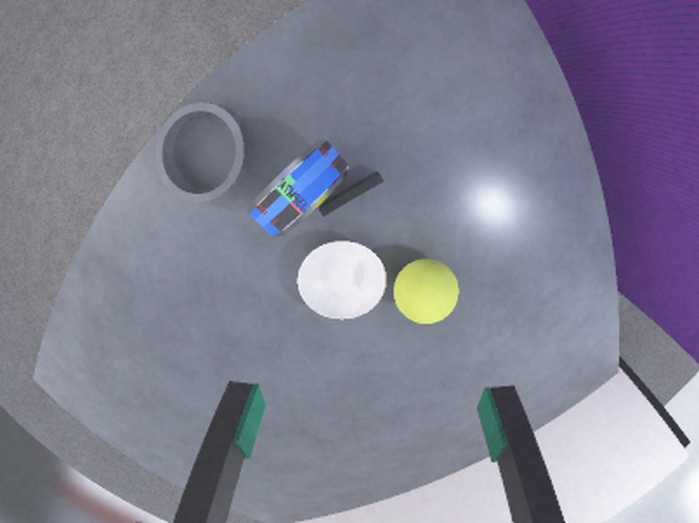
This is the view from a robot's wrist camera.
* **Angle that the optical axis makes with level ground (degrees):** 65
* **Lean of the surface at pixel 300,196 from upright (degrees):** 81
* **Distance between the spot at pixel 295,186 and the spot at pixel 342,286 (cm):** 15.2
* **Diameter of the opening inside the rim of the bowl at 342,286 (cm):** 8.6
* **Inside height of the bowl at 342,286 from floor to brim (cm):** 2.0
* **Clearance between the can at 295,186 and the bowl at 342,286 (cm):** 3.8
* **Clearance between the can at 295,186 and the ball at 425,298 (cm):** 10.9
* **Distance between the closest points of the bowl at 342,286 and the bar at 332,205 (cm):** 2.5
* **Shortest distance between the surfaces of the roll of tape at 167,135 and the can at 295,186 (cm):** 2.6
